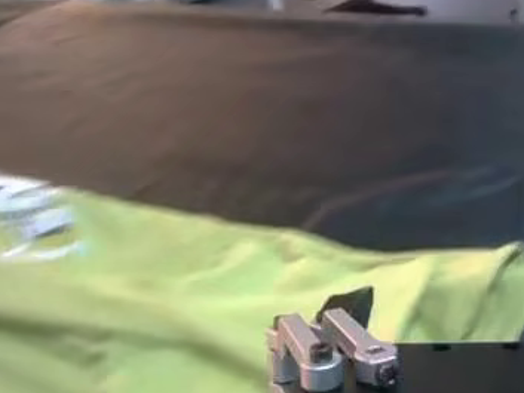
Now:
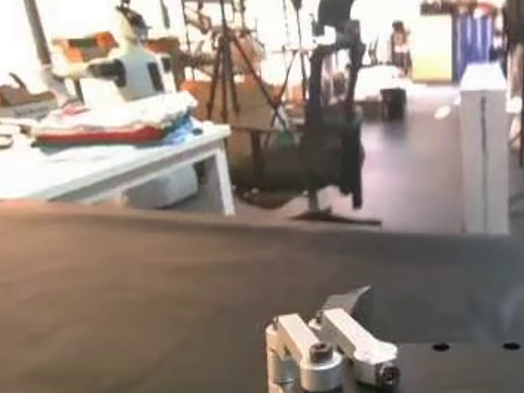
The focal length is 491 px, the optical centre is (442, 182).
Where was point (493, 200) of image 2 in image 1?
out of view
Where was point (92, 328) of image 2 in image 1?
[197, 118]
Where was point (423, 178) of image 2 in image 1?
out of view
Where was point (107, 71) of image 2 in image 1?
out of view
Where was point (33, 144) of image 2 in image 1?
out of view
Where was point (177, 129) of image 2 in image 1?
out of view
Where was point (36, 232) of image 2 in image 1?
[114, 30]
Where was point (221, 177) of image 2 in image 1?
out of view
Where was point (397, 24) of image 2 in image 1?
out of view
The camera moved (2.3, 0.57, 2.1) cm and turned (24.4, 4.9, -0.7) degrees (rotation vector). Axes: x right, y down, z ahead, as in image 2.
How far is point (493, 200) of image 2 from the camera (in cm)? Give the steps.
Match in image 1: out of view, so can't triangulate
Estimated depth ~ 124.8 cm
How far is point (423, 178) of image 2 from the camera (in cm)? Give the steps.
Match in image 1: out of view, so can't triangulate
Estimated depth ~ 342.3 cm
